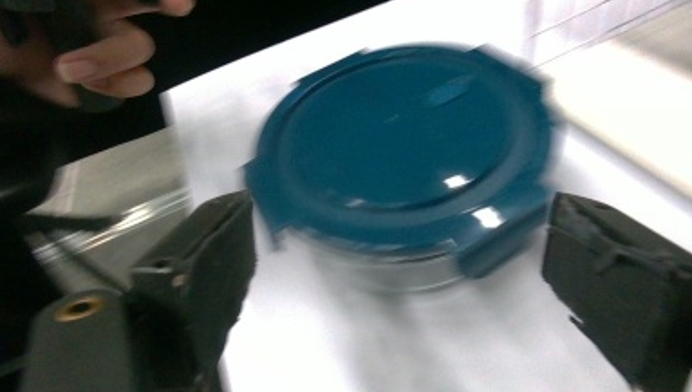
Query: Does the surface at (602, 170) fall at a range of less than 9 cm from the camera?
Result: no
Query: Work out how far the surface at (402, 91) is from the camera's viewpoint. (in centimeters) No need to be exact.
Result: 20 cm
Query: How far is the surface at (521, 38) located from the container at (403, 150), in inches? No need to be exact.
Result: 9 in
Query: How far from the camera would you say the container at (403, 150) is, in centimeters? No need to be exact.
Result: 17 cm
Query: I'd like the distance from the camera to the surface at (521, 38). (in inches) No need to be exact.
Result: 13 in
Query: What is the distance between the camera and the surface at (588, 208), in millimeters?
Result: 77 mm
